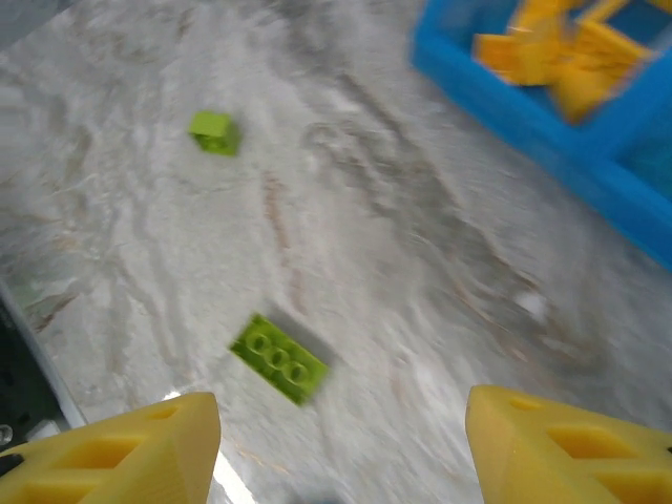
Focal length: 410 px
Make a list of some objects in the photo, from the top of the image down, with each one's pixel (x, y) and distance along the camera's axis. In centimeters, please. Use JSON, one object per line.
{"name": "yellow plastic block", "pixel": [537, 27], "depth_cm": 33.1}
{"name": "yellow plastic block", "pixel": [497, 53], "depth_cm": 32.9}
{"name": "yellow plastic block", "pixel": [578, 89], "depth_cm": 30.7}
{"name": "small green block", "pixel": [217, 133], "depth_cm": 32.1}
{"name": "blue plastic bin", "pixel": [618, 161], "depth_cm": 29.7}
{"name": "green lego brick", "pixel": [296, 373], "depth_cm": 27.2}

